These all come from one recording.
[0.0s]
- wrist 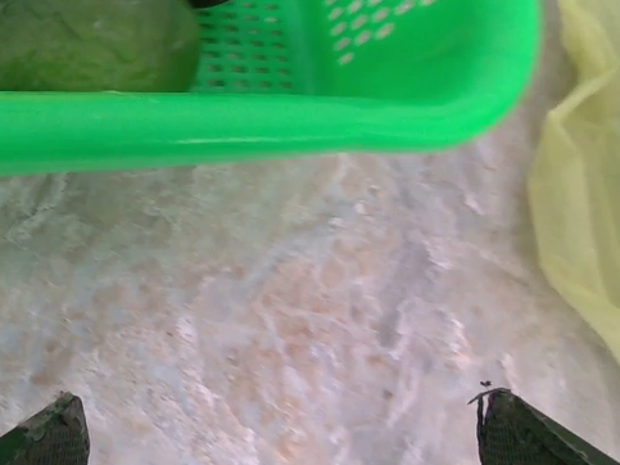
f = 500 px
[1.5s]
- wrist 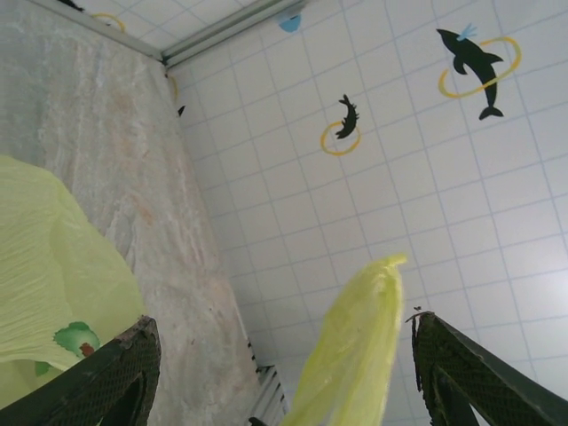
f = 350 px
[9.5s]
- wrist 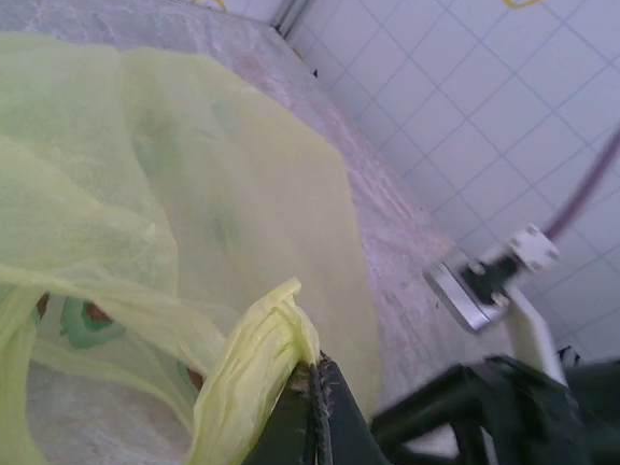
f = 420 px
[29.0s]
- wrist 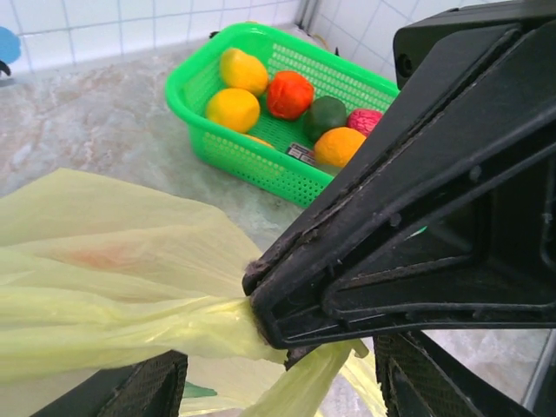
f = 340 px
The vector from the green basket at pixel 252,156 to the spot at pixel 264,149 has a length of 35 millimetres.
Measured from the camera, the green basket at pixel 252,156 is 398 millimetres away.
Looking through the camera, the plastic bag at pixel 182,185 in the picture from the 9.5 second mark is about 349 millimetres away.
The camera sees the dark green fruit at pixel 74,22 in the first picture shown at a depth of 140 millimetres.
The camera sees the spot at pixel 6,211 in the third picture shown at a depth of 185 millimetres.
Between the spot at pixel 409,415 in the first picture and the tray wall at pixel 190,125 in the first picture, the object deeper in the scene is the spot at pixel 409,415 in the first picture.
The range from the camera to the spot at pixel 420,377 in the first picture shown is 245 millimetres.
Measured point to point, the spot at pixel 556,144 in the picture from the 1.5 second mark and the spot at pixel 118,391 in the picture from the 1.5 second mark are 741 millimetres apart.
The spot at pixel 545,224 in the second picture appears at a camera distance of 611 millimetres.
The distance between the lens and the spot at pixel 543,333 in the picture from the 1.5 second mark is 634 millimetres.
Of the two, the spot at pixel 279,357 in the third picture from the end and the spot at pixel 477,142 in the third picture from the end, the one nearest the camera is the spot at pixel 477,142 in the third picture from the end.
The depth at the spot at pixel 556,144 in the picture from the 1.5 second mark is 591 millimetres.
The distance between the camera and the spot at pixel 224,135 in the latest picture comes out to 367 millimetres.
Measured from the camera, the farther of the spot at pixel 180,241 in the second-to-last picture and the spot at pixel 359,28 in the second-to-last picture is the spot at pixel 359,28 in the second-to-last picture.
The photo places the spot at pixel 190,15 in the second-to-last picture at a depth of 575 millimetres.
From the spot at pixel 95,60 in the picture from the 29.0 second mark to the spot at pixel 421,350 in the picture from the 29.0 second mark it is 640 millimetres.
